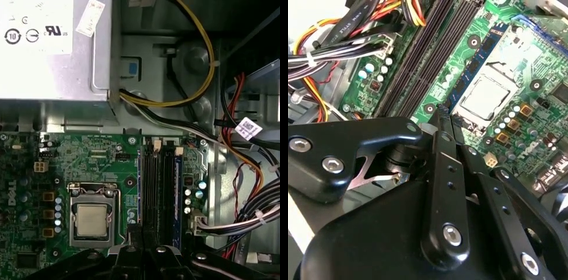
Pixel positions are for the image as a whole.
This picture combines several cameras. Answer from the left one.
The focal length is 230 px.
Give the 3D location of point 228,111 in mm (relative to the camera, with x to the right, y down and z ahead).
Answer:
(66, -21, 177)

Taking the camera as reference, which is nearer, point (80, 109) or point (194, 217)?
point (80, 109)

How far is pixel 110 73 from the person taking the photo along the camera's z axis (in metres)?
0.097

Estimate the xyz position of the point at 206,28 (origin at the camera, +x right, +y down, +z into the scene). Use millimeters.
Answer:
(65, -110, 230)

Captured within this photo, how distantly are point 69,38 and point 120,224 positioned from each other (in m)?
0.190

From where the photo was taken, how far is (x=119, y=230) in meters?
0.233

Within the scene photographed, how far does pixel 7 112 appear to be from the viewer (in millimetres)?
144

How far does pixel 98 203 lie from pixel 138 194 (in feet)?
0.134

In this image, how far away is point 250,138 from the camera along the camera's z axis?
17.1 centimetres

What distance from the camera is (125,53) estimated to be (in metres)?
0.248

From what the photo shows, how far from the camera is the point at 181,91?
247mm

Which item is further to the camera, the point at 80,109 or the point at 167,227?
the point at 167,227

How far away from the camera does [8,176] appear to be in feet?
0.752

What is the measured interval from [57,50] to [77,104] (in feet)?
0.080

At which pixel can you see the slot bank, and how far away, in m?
[160,193], 0.232 m

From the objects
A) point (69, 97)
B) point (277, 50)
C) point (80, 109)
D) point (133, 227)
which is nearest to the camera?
point (69, 97)

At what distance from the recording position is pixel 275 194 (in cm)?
18.1

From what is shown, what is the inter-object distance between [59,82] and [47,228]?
18.2 cm

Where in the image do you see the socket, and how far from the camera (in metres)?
(91, 220), 0.228 metres
